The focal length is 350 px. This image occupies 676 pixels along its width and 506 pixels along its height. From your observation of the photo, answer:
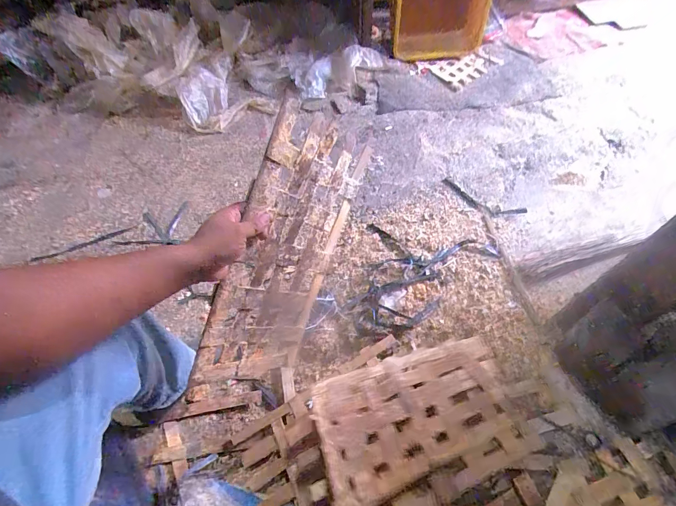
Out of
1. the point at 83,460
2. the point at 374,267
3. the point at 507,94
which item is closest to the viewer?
the point at 83,460

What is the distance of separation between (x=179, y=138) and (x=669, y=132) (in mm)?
1848

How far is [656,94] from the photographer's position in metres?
1.38

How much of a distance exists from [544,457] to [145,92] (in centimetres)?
180.7

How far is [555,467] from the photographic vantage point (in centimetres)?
67.9

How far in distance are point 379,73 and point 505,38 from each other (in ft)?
2.06

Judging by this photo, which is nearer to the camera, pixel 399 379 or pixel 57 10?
pixel 399 379

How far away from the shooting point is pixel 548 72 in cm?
153.9

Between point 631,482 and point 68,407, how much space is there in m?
0.94

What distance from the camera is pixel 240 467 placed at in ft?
2.42

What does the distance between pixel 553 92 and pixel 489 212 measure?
76.7cm

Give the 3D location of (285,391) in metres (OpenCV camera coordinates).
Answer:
(-0.123, 0.327, 0.823)

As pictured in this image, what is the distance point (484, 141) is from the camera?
1344 millimetres

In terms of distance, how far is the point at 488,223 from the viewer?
1.11 m

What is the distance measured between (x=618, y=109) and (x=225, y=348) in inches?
66.23

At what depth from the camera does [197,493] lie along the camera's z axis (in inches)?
27.13

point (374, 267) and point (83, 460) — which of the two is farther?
point (374, 267)

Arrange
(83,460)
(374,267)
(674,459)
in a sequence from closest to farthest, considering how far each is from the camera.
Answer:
(83,460)
(674,459)
(374,267)

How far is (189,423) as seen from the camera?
2.645 feet

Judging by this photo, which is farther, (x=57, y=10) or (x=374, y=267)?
(x=57, y=10)

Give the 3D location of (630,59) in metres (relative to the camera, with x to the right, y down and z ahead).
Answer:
(1.301, -0.860, 1.549)

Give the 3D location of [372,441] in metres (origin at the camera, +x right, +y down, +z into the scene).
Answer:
(0.066, 0.363, 0.672)

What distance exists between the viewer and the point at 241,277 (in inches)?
21.21
